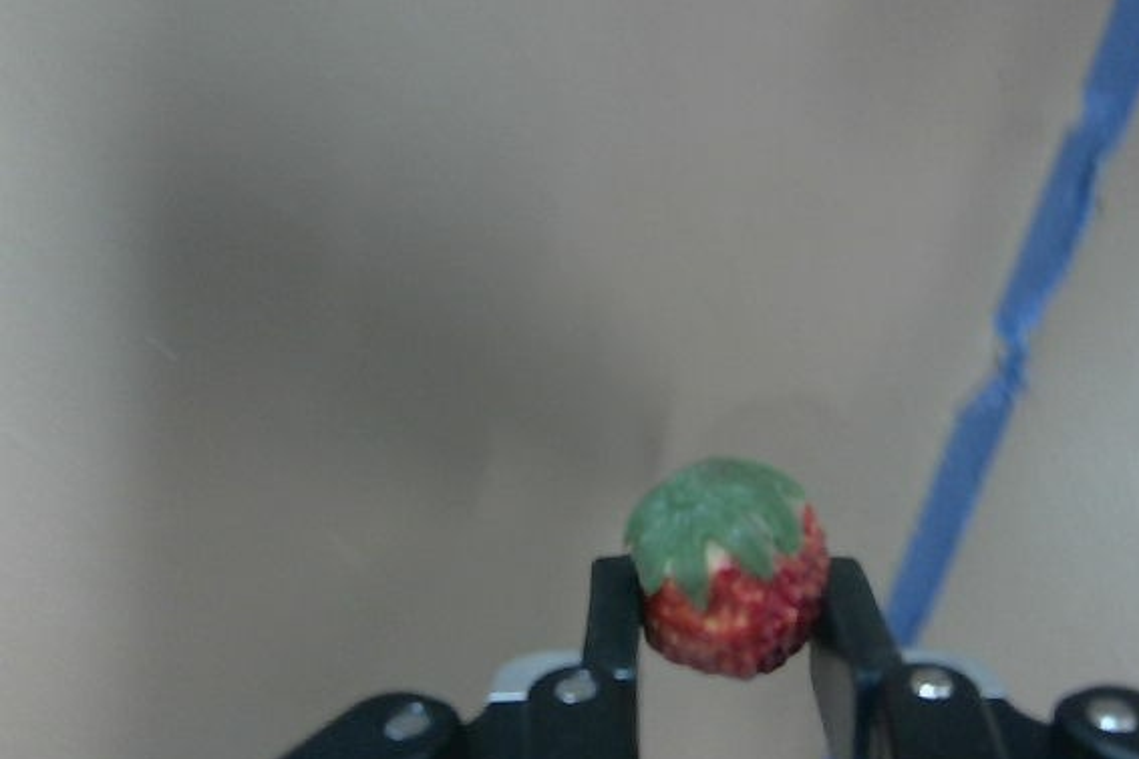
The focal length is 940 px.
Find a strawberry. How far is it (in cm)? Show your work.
Position in the image: (725, 592)
Opposite edges: (704, 459), (757, 672)
Size in the image = √((757 − 704)² + (672 − 459)²) = 219 px
Physical size ≈ 3.5 cm
Distance = focal length × physical size / size in the image = 940 × 3.5 / 219 = 15.0 cm
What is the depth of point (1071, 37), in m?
0.152
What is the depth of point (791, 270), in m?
0.164
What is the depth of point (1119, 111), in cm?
15.6
